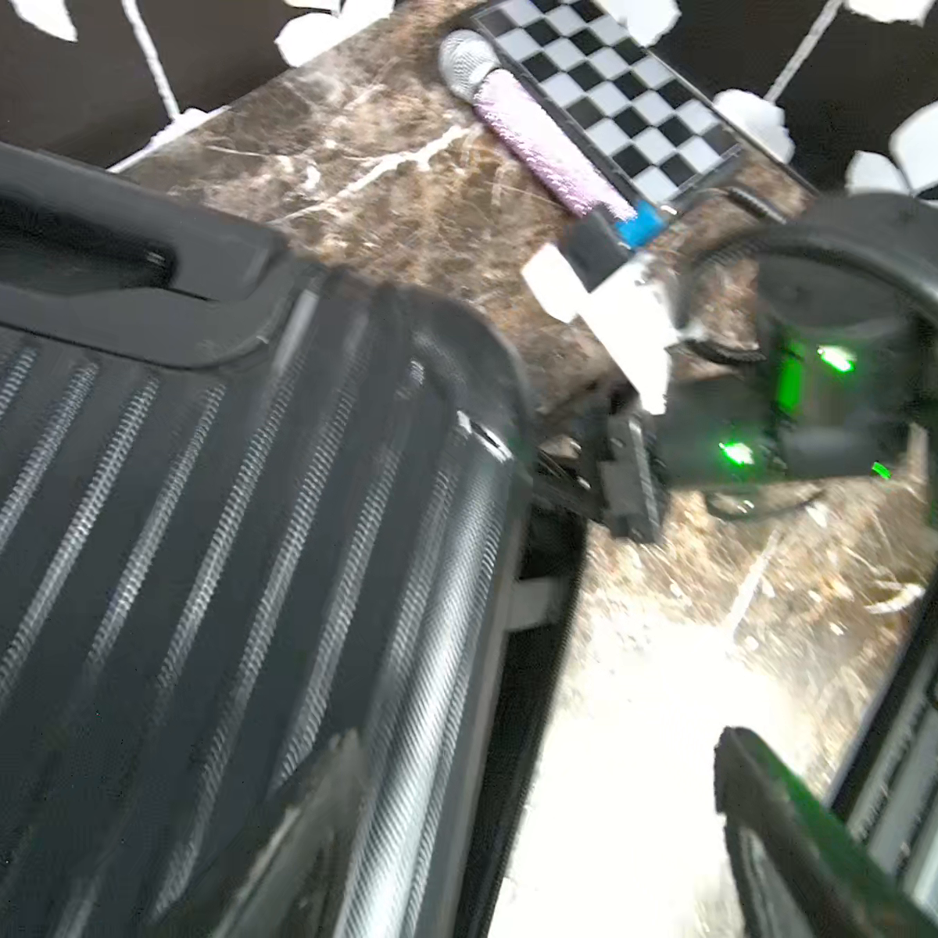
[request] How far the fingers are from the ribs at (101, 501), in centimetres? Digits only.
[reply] 14.5
